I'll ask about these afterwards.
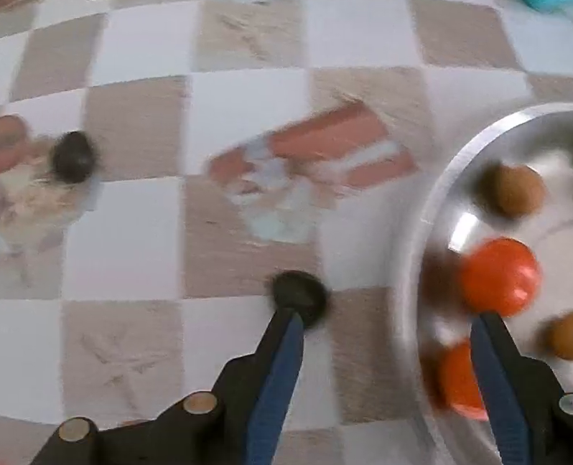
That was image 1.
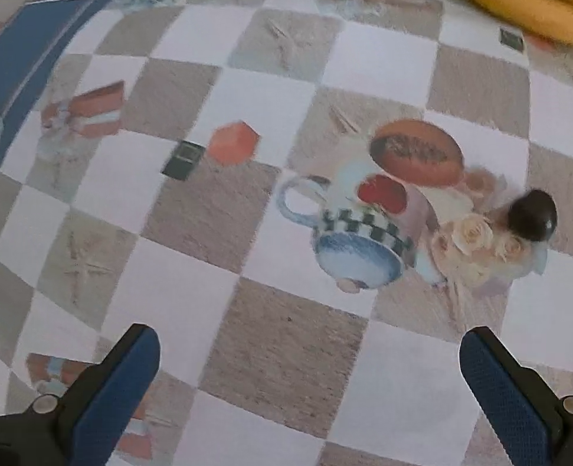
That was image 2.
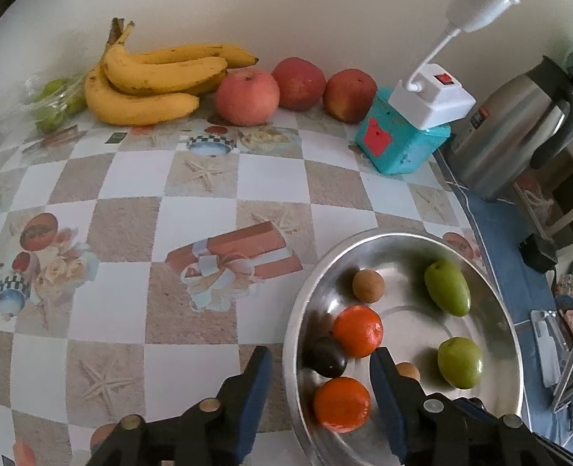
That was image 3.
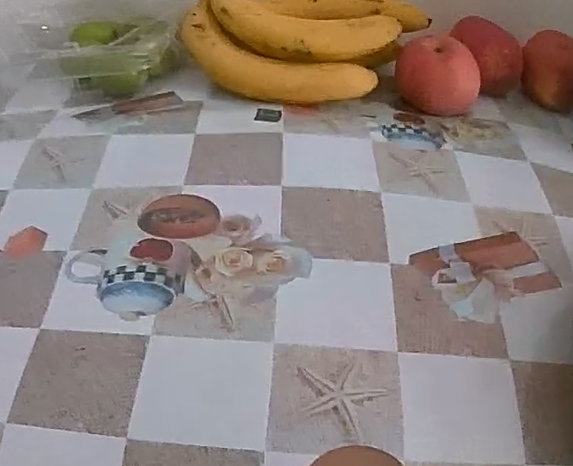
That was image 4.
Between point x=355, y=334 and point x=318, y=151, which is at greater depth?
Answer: Point x=318, y=151
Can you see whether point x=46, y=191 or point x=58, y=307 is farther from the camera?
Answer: Point x=46, y=191
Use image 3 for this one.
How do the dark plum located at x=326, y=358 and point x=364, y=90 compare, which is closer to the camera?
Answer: The dark plum located at x=326, y=358
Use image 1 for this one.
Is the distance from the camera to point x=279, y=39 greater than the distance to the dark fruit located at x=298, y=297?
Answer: Yep
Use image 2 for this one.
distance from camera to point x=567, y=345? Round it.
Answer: 0.14 meters
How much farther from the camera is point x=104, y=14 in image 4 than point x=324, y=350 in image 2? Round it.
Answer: 0.36 meters
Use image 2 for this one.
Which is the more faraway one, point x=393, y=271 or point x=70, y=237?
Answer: Point x=70, y=237
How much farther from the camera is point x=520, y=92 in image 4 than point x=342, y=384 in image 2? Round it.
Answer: 0.34 meters
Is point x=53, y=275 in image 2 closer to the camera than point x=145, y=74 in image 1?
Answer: Yep
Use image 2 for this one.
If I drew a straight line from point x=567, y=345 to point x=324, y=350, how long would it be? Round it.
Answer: 0.13 meters
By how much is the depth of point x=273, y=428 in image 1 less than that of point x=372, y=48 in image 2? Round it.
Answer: 0.12 meters
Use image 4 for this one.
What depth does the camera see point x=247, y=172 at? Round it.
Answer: 0.37 meters
